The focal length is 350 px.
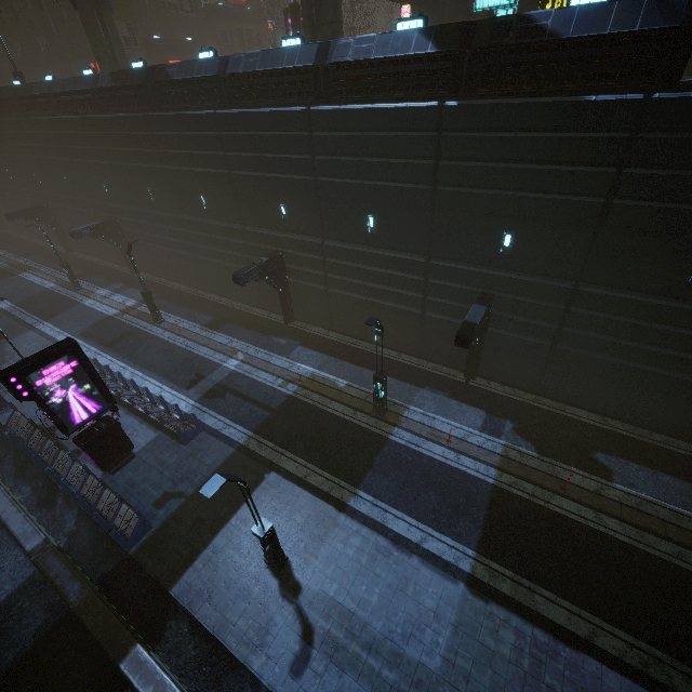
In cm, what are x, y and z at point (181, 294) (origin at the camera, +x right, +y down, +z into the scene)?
(-1317, -410, 2764)

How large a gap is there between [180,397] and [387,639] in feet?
46.6

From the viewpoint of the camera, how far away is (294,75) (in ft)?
49.7

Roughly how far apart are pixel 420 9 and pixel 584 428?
2448 centimetres

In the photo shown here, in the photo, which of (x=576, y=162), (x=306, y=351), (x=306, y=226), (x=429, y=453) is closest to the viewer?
(x=576, y=162)

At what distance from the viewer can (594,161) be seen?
11.1 m

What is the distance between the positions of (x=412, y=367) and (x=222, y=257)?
15.1m

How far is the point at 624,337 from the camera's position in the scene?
44.1 ft

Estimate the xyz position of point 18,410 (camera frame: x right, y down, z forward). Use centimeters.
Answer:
(-1722, 339, 1822)

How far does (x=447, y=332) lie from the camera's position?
17.8 metres

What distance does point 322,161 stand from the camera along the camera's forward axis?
16.1m

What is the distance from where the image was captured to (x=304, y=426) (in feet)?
53.2

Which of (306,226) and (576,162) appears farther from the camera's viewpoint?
(306,226)

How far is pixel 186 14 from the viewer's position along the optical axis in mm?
38000

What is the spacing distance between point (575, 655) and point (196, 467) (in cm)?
1411

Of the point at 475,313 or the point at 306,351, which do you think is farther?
the point at 306,351

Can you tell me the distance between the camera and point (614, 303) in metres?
12.9

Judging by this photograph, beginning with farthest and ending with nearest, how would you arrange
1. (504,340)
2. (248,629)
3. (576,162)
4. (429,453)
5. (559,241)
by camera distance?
1. (504,340)
2. (429,453)
3. (559,241)
4. (576,162)
5. (248,629)

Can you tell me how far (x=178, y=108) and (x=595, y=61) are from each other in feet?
64.7

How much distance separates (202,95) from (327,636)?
78.9ft

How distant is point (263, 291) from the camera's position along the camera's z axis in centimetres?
2403

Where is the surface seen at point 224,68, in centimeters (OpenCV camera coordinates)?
(-603, -1374, 1714)
